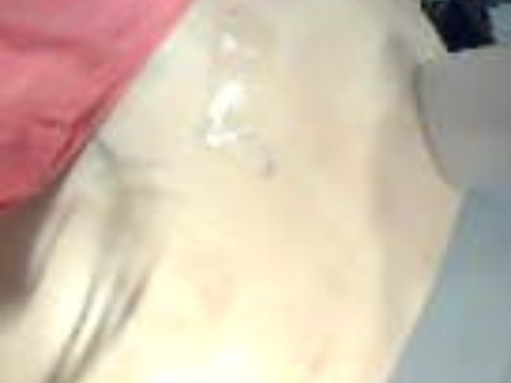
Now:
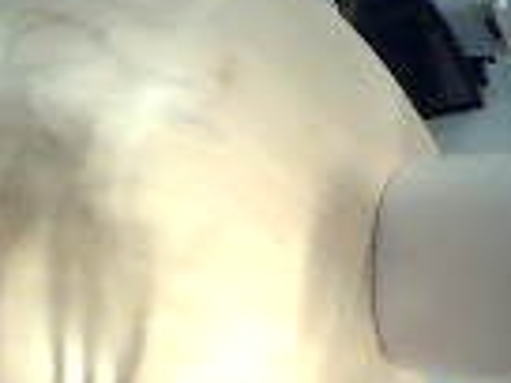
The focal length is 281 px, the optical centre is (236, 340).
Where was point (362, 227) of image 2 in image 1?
[409, 61]
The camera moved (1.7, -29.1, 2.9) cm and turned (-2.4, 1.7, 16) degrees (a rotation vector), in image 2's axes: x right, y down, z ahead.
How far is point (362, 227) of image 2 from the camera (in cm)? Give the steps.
In image 1: (409, 61)
Lens distortion: too large to triangulate
Depth ~ 15.2 cm
